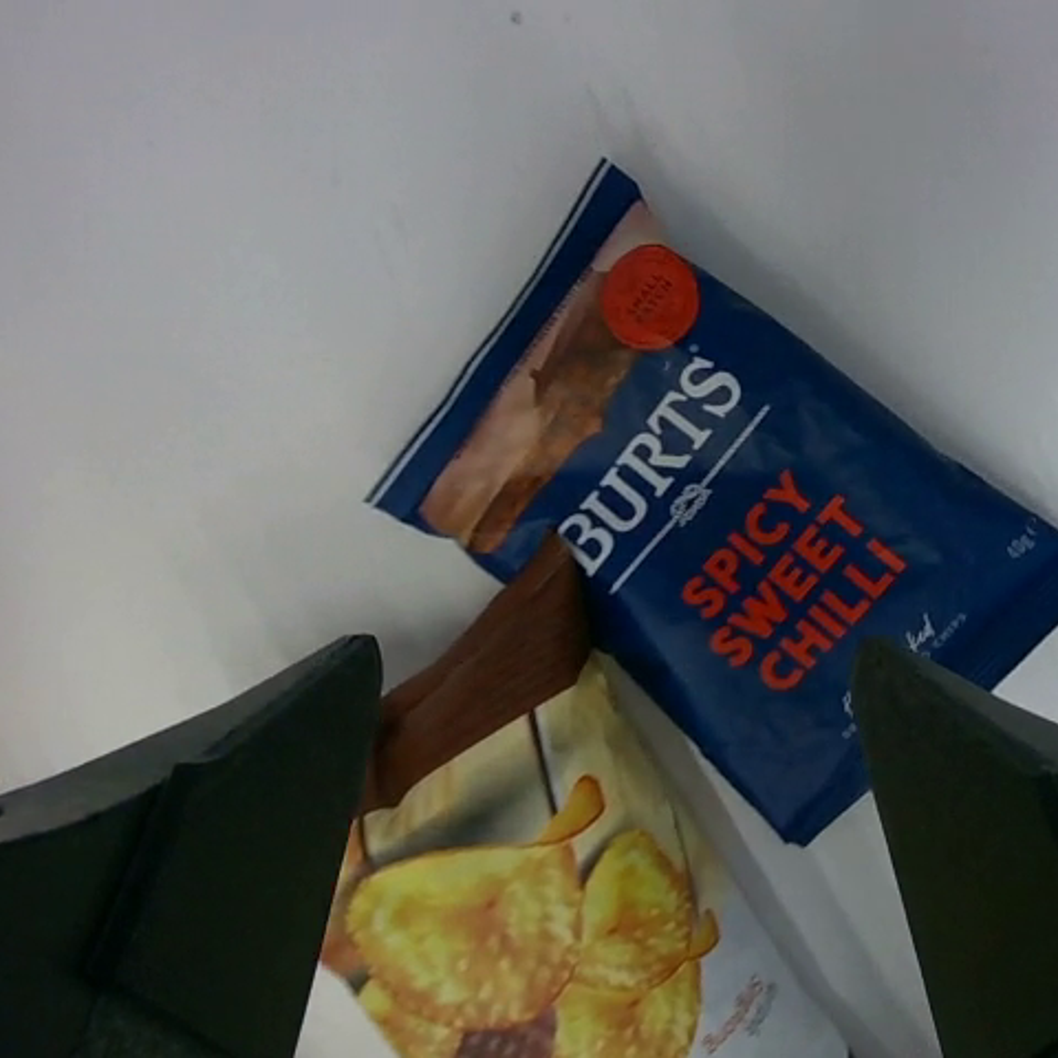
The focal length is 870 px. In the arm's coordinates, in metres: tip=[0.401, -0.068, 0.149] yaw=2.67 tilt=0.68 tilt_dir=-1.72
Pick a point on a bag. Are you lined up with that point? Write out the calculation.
Bag: pixel (757, 519)
Spot straight below the gripper: (711, 514)
Offset right in the picture ≈ 0.014 m
Offset up in the picture ≈ -0.001 m
Picture right, in the arm's axes = (cos(yaw), sin(yaw)) = (cos(2.67), sin(2.67)) = (-0.891, 0.454)
Picture up, in the arm's axes = (-sin(yaw), cos(yaw)) = (-0.454, -0.891)
Move = offset right * picture right + offset up * picture up = 0.014 * (-0.891, 0.454) + (-0.001) * (-0.454, -0.891) = (-0.012, 0.007) m
Target = tip + move = (0.401, -0.068) + (-0.012, 0.007) = (0.389, -0.061) m
Distance to move = sqrt((-0.012)^2 + 0.007^2) = 0.014 m
Lined up (within 0.02 m)? 0.014 < 0.02, so yes
